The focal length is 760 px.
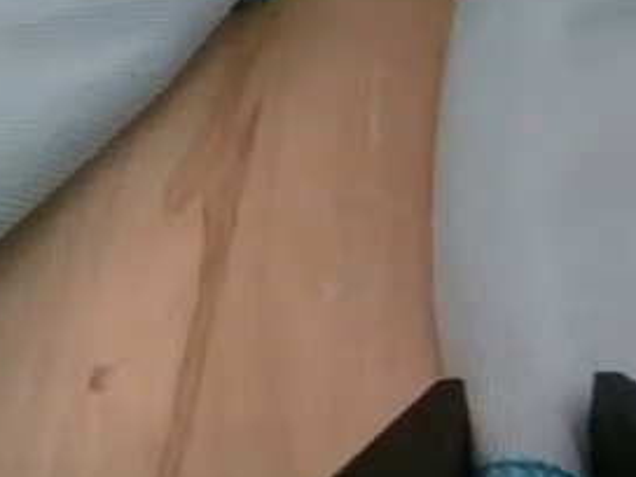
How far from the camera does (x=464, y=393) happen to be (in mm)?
97

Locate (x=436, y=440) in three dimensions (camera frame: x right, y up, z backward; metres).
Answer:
(0.013, -0.022, -0.081)

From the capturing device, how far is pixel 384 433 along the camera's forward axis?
0.275 feet

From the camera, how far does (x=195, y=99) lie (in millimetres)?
148

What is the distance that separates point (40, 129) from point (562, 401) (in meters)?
0.093

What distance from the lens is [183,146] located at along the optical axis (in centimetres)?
14.3

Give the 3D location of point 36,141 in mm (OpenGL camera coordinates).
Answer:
(-44, 15, -132)

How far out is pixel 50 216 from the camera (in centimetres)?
14.0

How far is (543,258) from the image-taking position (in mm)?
112

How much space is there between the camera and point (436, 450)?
0.257 ft

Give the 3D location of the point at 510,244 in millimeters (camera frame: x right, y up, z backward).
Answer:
(30, -1, -114)

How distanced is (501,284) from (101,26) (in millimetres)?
82

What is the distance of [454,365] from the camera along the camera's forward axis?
10.5 cm

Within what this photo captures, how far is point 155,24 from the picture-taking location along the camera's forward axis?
140mm
